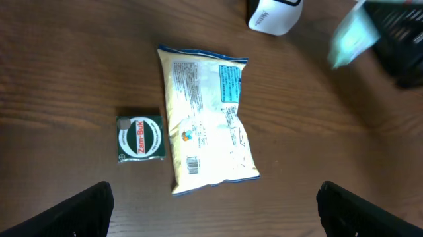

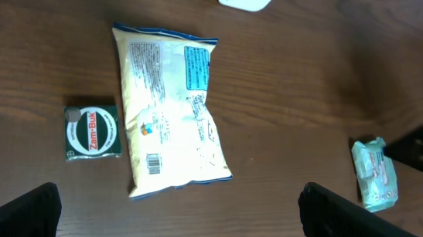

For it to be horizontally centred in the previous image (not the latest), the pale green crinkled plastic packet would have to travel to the left.
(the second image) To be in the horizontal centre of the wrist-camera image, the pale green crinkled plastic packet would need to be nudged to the left.
